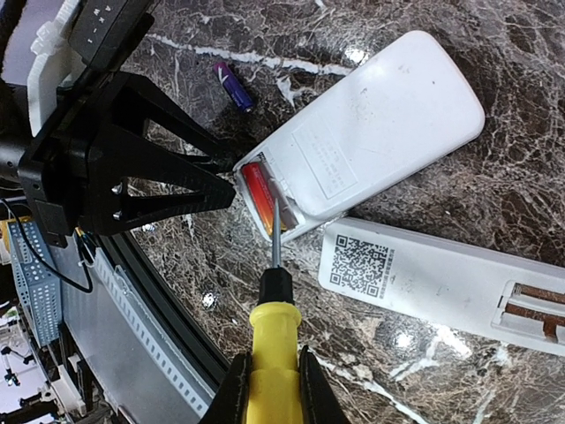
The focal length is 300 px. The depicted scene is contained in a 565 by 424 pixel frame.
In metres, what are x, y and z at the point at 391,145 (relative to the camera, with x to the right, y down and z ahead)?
(0.050, -0.028, 0.119)

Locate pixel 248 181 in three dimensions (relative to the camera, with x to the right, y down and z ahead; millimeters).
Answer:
(-14, -17, 170)

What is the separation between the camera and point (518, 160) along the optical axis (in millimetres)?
103

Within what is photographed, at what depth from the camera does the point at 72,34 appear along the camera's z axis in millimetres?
82

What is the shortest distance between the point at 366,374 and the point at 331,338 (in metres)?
0.033

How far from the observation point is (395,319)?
14.9 cm

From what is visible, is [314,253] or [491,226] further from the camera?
[314,253]

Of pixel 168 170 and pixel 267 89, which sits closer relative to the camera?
pixel 168 170

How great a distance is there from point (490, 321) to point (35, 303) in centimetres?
73.6

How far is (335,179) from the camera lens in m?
0.136

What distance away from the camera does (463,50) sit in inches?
4.22

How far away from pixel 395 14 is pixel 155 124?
0.203 m

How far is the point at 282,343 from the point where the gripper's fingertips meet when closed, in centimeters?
1.0

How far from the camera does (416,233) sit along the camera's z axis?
123 mm

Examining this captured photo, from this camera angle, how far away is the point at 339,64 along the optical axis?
14.4 cm

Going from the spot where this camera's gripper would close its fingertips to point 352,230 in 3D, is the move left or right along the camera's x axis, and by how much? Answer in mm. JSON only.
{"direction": "right", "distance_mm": 35}

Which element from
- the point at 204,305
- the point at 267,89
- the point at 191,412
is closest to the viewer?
the point at 267,89

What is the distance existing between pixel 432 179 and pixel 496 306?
6.5cm

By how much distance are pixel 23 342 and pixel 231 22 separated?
345.4cm

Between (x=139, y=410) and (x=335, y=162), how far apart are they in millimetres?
523

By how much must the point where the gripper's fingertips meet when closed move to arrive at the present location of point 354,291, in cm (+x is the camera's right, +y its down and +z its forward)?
(3.8, -1.4, 4.4)

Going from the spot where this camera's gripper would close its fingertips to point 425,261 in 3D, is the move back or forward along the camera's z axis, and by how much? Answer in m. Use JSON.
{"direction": "forward", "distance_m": 0.022}

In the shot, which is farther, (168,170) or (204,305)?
(204,305)

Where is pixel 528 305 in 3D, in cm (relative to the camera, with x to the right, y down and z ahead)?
(11.0, 4.0, 9.4)

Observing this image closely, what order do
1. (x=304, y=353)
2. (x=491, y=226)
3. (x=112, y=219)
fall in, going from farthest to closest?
(x=112, y=219)
(x=491, y=226)
(x=304, y=353)

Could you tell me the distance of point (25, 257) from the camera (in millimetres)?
488

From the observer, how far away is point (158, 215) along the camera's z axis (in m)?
0.159
